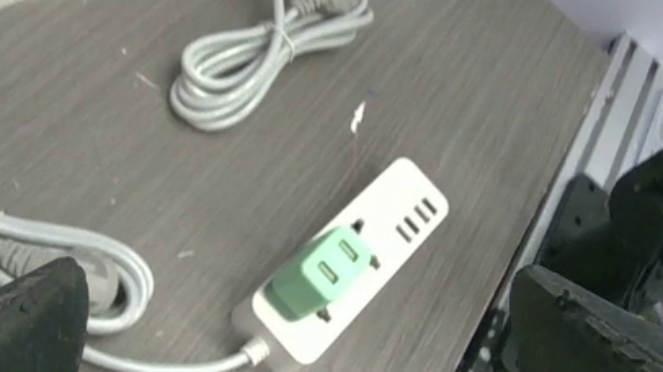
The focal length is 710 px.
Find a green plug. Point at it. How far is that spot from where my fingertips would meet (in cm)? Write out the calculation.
Where the fingertips would meet: pixel (296, 277), depth ≈ 14.9 cm
Green plug: pixel (325, 268), depth ≈ 34.9 cm
Ahead = object depth - fingertip depth = 34.9 - 14.9 = 20.0 cm
Right of the fingertips ≈ 1.1 cm
Down from the fingertips ≈ 2.0 cm
Straight-line distance = √(ahead² + right² + down²) = √(20.0² + 1.1² + 2.0²) = 20.1 cm
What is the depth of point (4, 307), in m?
0.111
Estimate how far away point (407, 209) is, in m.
0.445
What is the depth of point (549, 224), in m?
0.541
